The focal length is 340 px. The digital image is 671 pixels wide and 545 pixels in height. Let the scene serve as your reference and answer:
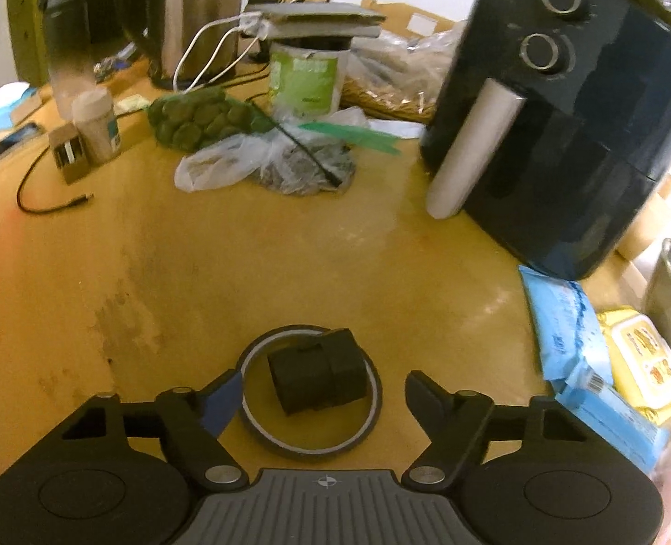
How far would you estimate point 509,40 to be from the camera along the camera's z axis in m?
0.214

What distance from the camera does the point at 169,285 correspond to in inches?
9.15

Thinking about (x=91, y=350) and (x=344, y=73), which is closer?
(x=91, y=350)

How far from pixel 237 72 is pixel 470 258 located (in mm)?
484

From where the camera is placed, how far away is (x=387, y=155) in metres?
0.392

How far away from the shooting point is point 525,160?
10.24 inches

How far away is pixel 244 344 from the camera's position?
215mm

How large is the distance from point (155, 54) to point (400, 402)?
565 millimetres

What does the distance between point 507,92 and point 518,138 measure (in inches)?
2.50

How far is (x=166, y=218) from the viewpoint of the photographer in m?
0.273

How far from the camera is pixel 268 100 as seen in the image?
1.337 feet

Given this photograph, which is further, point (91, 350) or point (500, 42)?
point (500, 42)

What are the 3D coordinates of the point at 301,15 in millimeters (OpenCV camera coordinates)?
(-32, -261, 279)

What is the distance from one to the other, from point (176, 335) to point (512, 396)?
241 mm

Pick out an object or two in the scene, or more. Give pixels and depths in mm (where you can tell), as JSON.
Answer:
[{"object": "black air fryer", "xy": [562, 124], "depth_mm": 217}, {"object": "green tub", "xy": [305, 81], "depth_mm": 364}, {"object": "small black block", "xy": [317, 371], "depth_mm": 173}, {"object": "dark tape ring", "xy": [257, 426]}]

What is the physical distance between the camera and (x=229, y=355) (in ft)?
0.683

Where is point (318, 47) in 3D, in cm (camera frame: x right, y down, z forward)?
(-1.7, -25.8, 33.6)

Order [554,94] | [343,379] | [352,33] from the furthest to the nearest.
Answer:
[352,33]
[554,94]
[343,379]
